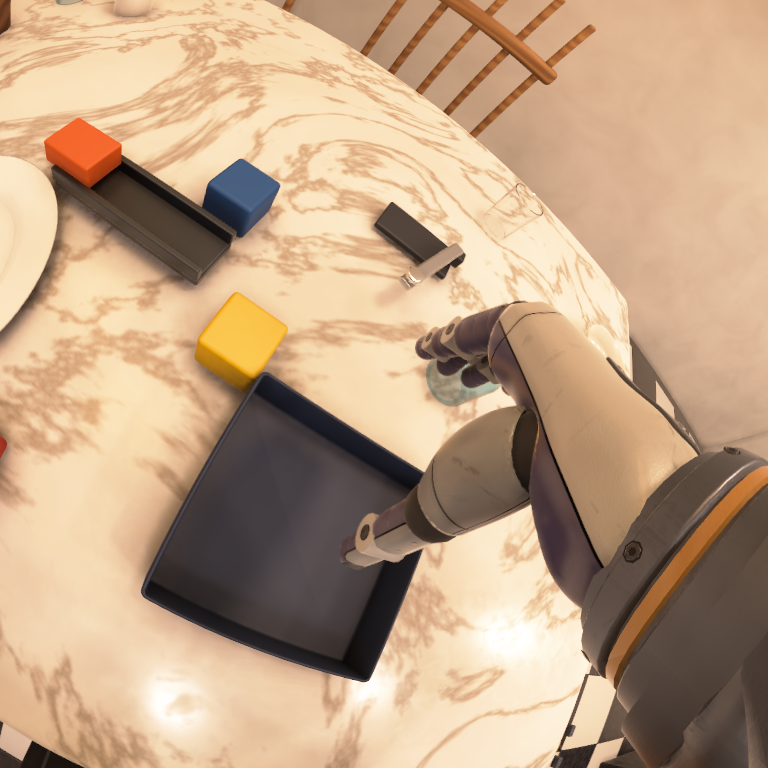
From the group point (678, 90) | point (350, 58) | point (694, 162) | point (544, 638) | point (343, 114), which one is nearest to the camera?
point (544, 638)

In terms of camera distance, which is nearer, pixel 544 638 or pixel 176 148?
pixel 176 148

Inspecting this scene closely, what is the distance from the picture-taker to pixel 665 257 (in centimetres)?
215.0

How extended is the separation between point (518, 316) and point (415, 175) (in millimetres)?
552

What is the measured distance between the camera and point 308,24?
596 millimetres

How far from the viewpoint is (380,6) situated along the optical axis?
4.994 feet

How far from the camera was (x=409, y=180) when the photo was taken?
1.840ft

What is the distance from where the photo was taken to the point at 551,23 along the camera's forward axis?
1305mm

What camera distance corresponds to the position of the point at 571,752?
4.436 ft

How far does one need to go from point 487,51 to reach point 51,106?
225.9cm

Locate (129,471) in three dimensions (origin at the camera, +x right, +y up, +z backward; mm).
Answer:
(-211, -73, -270)

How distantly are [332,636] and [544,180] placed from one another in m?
2.654

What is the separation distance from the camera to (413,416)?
43.3 centimetres

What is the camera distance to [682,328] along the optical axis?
2515 mm

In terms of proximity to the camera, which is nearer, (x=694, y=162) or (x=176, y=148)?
(x=176, y=148)

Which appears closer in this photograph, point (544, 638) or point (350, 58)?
point (544, 638)

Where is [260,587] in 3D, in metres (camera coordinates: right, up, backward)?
(-0.107, -0.176, -0.294)

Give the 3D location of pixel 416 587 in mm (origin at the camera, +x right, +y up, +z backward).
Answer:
(34, -215, -373)

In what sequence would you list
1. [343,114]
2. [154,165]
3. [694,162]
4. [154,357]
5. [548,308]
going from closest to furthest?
1. [548,308]
2. [154,357]
3. [154,165]
4. [343,114]
5. [694,162]

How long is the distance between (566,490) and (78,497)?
0.339 m

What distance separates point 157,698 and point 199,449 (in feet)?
0.766

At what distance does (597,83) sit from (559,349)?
96.54 inches

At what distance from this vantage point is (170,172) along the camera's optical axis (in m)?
0.357
